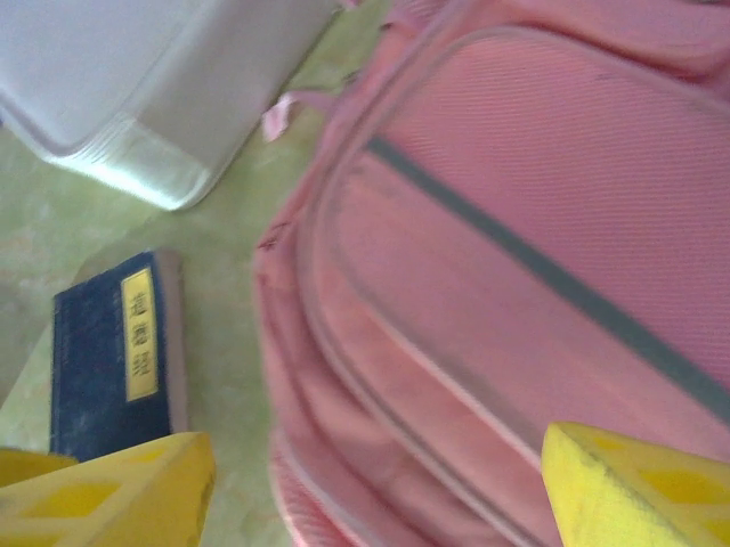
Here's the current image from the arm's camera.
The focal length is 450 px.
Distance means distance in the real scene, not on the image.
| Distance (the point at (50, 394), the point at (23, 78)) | 24 centimeters. |
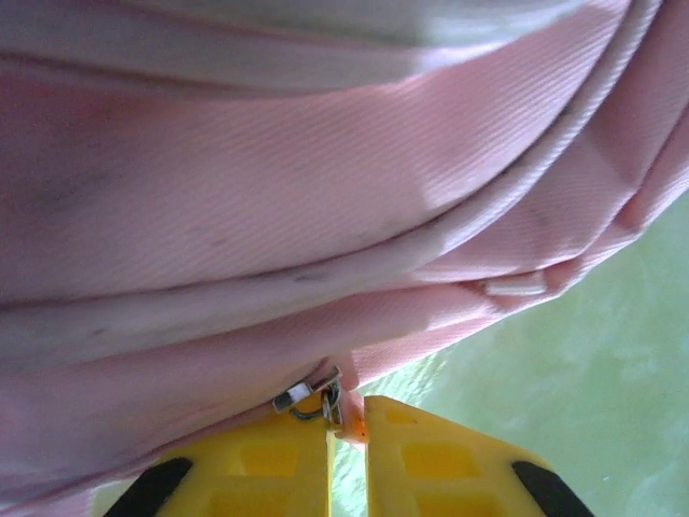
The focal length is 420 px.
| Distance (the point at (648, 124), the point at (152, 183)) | 9 centimeters. |
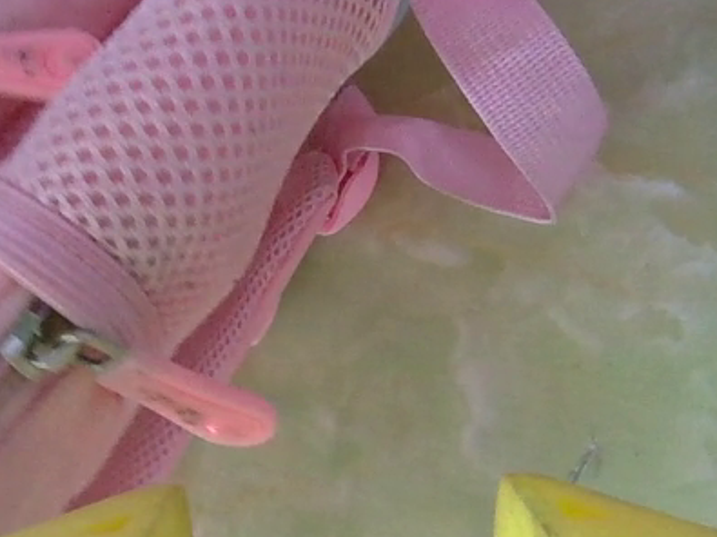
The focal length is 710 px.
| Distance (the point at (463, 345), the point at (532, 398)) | 3 centimeters. |
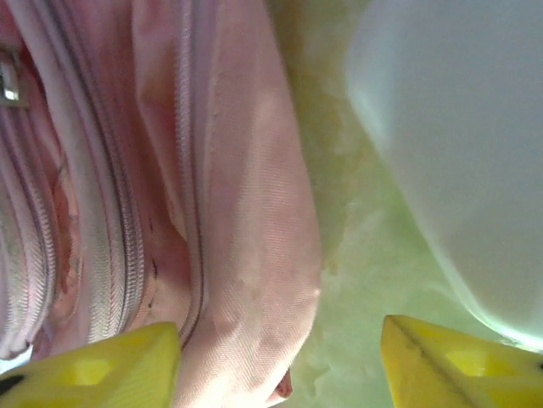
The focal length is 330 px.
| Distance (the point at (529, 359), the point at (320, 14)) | 11 centimeters. |
